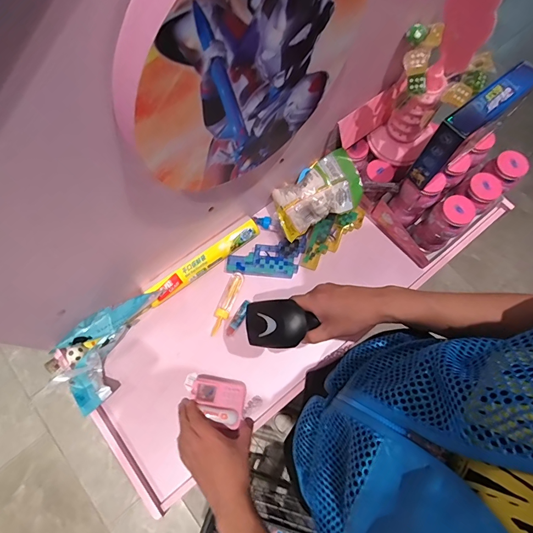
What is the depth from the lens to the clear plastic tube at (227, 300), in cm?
69.5
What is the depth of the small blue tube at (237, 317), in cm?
68.1
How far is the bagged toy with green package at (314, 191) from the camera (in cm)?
71.2
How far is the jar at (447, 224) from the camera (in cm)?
65.7
